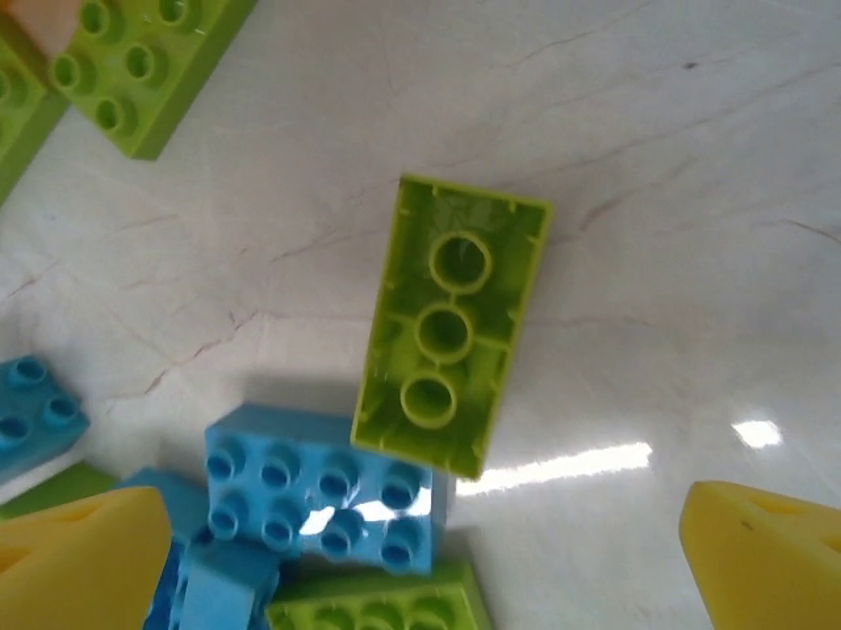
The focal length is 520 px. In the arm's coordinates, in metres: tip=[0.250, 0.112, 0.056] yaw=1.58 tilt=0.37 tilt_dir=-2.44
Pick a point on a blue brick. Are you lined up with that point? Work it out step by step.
Blue brick: at (322, 492)
Where the gripper would land: (449, 449)
Offset right in the picture ≈ -0.032 m
Offset up in the picture ≈ -0.015 m
Picture right, in the arm's axes = (cos(yaw), sin(yaw)) = (cos(1.58), sin(1.58)) = (-0.009, 1.000)
Picture up, in the arm's axes = (-sin(yaw), cos(yaw)) = (-1.000, -0.009)
Move = offset right × picture right + offset up × picture up = -0.032 × (-0.009, 1.000) + (-0.015) × (-1.000, -0.009) = (0.015, -0.032) m
Goal = tip + move = (0.250, 0.112) + (0.015, -0.032) = (0.265, 0.080) m
Length of the move = √(0.015² + (-0.032)²) = 0.035 m
Lined up (within 0.02 m)? 0.035 ≥ 0.02, so no
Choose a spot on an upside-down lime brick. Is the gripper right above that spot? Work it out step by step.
Upside-down lime brick: at (454, 322)
Where the gripper would land: (449, 449)
Offset right in the picture ≈ -0.001 m
Offset up in the picture ≈ 0.028 m
Picture right, in the arm's axes = (cos(yaw), sin(yaw)) = (cos(1.58), sin(1.58)) = (-0.009, 1.000)
Picture up, in the arm's axes = (-sin(yaw), cos(yaw)) = (-1.000, -0.009)
Move = offset right × picture right + offset up × picture up = -0.001 × (-0.009, 1.000) + 0.028 × (-1.000, -0.009) = (-0.028, -0.001) m
Goal = tip + move = (0.250, 0.112) + (-0.028, -0.001) = (0.222, 0.111) m
Length of the move = √((-0.028)² + (-0.001)²) = 0.028 m
Lined up (within 0.02 m)? 0.028 ≥ 0.02, so no
